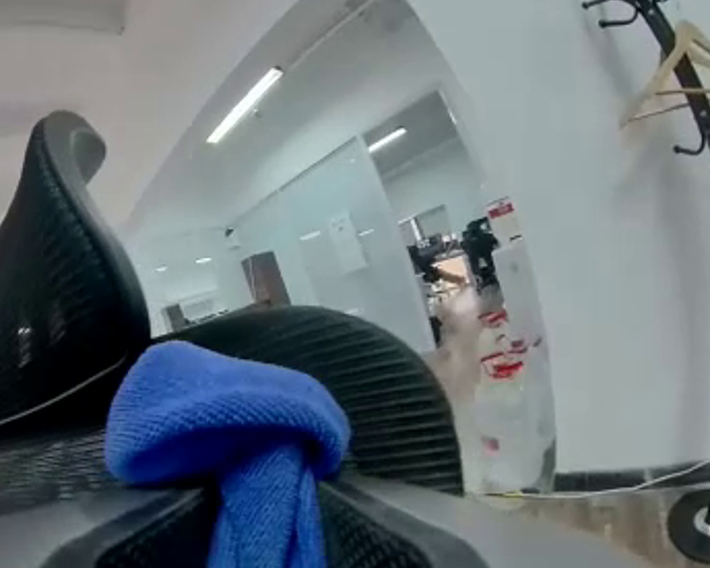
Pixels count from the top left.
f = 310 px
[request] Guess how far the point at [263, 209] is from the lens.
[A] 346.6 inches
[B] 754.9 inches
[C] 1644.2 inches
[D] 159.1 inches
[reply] D
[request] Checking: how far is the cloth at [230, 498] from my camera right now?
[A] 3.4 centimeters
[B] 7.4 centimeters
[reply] B
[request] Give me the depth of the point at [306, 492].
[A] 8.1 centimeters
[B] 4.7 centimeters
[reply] A
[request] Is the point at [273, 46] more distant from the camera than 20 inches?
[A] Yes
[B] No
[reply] A
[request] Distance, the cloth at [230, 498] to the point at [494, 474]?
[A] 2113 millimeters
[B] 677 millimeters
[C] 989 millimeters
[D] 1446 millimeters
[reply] D
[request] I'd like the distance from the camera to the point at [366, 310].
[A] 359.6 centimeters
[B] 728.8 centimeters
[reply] A
